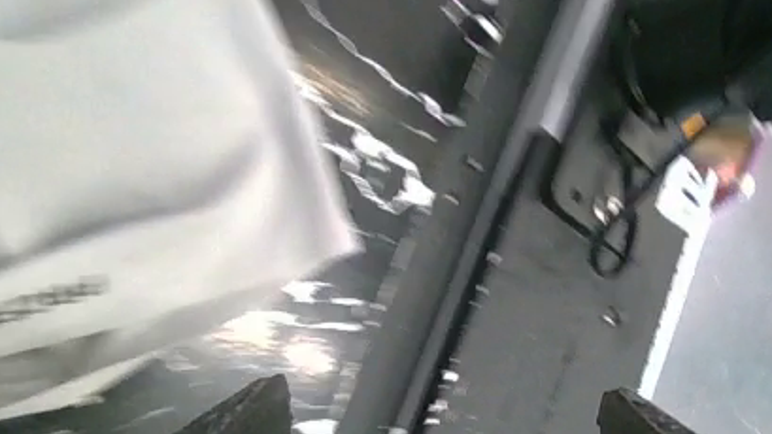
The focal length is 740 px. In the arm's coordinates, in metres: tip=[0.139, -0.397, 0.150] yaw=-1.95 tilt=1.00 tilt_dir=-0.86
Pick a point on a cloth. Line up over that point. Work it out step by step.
Cloth: pixel (89, 170)
Where the gripper would land: (214, 347)
Error right in the picture ≈ -0.042 m
Error up in the picture ≈ 0.059 m
Picture right, in the arm's axes = (cos(yaw), sin(yaw)) = (cos(-1.95), sin(-1.95)) = (-0.370, -0.929)
Picture up, in the arm's axes = (-sin(yaw), cos(yaw)) = (0.929, -0.370)
Move = error right * picture right + error up * picture up = -0.042 * (-0.370, -0.929) + 0.059 * (0.929, -0.370) = (0.070, 0.017) m
Target = tip + move = (0.139, -0.397) + (0.070, 0.017) = (0.209, -0.380) m
Distance to move = sqrt(0.070^2 + 0.017^2) = 0.072 m
Lined up to begin with (within 0.02 m)? 0.072 >= 0.02, so no
